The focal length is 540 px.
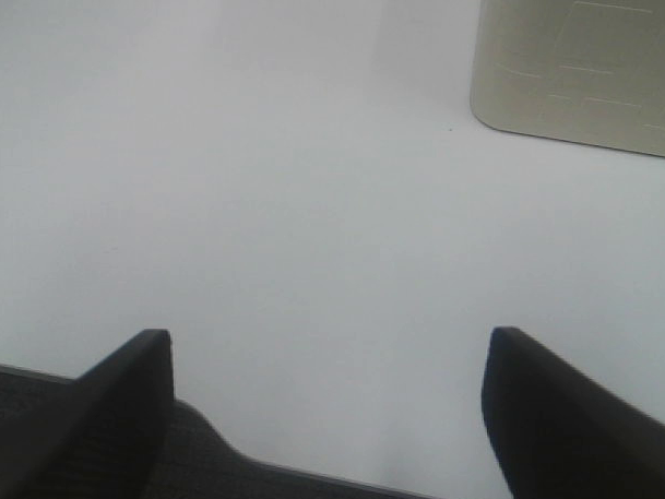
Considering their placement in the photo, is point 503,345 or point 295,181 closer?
point 503,345

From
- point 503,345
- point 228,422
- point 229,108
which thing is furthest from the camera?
point 229,108

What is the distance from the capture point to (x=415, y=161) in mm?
428

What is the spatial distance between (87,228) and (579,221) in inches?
13.98

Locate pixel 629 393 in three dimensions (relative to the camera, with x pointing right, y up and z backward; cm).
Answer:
(17.7, -8.6, -33.5)

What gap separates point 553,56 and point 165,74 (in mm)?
318

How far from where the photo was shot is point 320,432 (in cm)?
32.3

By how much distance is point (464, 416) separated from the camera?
32.8 cm

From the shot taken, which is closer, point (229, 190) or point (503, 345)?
point (503, 345)

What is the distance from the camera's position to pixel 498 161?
16.86 inches

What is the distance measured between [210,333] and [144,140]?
0.596 ft

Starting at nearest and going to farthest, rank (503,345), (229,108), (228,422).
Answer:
(503,345) < (228,422) < (229,108)

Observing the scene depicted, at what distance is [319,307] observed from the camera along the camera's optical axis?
364 millimetres

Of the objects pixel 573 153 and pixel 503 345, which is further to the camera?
pixel 573 153

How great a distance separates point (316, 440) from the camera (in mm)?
321

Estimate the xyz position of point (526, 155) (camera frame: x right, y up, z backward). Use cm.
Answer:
(15.3, 7.4, -43.1)

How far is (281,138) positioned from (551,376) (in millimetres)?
372

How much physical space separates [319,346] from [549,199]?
205 millimetres

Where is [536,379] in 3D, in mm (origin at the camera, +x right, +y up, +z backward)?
(35, -22, -97)

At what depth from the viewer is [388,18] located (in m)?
0.520

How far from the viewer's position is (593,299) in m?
0.367

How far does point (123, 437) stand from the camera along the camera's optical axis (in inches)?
3.74

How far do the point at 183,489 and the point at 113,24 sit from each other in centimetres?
42.3
